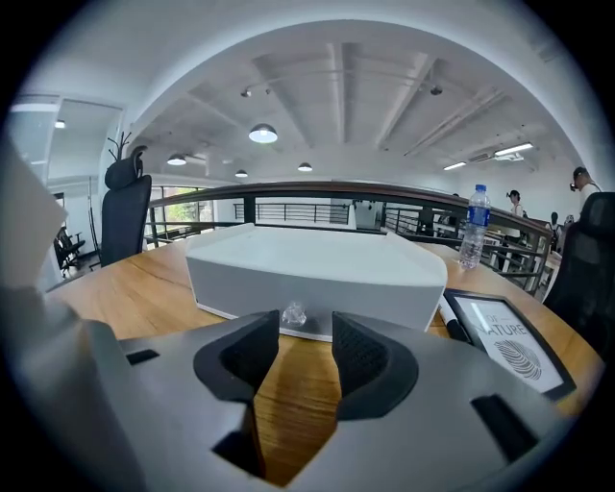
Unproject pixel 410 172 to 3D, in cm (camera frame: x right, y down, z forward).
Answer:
(427.8, -297.8, 499.8)

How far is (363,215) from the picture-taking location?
6.902 metres

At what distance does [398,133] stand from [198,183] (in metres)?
7.805

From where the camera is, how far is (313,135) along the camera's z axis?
15.481ft

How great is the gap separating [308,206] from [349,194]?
6133 millimetres

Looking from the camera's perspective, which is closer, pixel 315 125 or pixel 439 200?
pixel 439 200

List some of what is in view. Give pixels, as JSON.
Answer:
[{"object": "small clear knob", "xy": [294, 314]}]

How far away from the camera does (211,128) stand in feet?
10.965

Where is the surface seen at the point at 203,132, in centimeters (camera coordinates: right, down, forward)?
(-343.0, -362.4, 339.7)

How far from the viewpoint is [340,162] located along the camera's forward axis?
5499 millimetres

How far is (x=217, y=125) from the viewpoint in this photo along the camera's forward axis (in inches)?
129.65

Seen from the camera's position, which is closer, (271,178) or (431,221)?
(431,221)

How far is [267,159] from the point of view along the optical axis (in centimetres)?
588.2

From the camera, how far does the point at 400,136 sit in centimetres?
381.9

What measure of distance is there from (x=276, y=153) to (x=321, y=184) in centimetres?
633.4

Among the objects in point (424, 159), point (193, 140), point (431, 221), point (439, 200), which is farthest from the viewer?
point (424, 159)

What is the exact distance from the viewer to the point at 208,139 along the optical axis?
388.7 cm

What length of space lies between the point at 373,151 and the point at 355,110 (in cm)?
217.5
